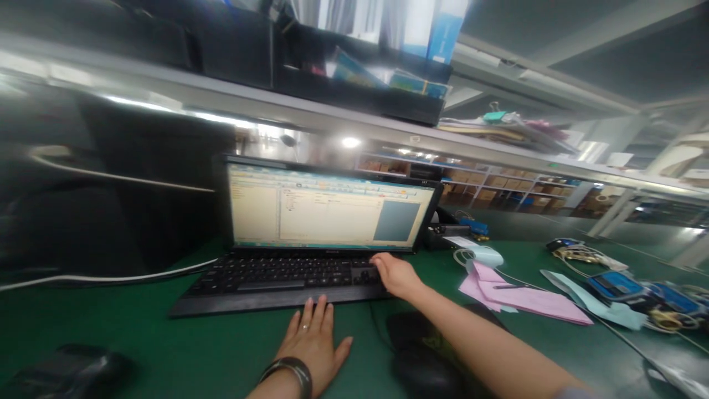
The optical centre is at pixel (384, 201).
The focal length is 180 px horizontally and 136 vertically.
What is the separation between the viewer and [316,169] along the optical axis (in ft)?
1.13

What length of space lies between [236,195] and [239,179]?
0.04 m

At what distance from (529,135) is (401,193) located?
28.8cm

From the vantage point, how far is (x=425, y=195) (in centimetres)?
41.3

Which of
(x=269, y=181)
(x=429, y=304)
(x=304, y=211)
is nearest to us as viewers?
(x=429, y=304)

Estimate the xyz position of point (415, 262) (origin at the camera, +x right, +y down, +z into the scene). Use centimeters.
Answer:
(10.1, 26.4, 56.8)

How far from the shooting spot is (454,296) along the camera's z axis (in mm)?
478

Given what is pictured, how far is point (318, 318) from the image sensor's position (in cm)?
31.2

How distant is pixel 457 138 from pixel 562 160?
31.1 cm

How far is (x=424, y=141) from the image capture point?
353 millimetres

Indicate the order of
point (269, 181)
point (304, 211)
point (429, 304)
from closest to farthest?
point (429, 304), point (269, 181), point (304, 211)

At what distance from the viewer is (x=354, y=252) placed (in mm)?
485

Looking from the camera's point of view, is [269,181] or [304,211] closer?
[269,181]

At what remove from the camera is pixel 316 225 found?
0.39m

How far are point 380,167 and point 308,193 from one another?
411.0cm

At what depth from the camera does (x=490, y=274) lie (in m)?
0.52

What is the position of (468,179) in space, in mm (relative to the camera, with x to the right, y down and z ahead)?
(2526, -862, 5217)

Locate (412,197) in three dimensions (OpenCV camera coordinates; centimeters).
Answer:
(6.8, -1.0, 41.0)

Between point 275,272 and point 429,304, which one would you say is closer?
point 429,304

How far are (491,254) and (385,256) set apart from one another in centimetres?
33.3

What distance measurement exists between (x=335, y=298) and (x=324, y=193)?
0.29 m

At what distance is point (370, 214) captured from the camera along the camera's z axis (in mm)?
407
